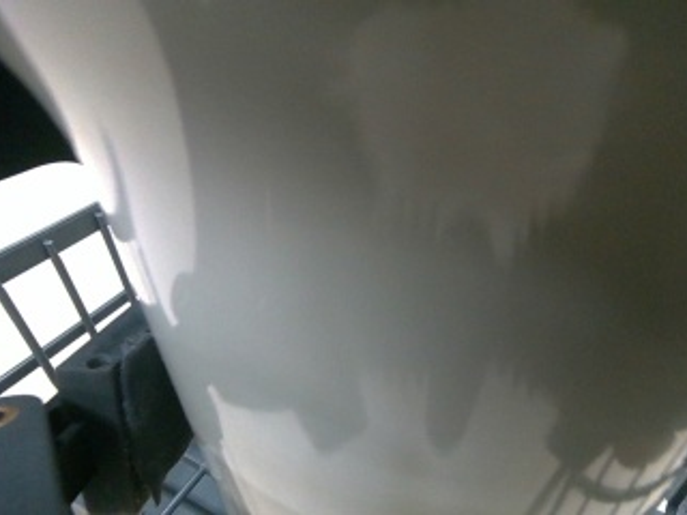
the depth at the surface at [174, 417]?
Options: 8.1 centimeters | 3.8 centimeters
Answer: 8.1 centimeters
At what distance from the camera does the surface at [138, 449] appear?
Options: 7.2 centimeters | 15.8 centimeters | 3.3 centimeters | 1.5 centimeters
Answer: 7.2 centimeters
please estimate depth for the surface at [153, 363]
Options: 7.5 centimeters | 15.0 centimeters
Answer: 7.5 centimeters
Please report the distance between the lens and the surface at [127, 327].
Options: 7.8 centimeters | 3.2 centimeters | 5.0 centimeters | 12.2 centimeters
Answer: 7.8 centimeters
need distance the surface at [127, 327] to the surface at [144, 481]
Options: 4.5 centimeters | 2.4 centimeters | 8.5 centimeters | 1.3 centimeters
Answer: 2.4 centimeters
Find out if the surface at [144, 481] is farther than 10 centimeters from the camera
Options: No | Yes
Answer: No
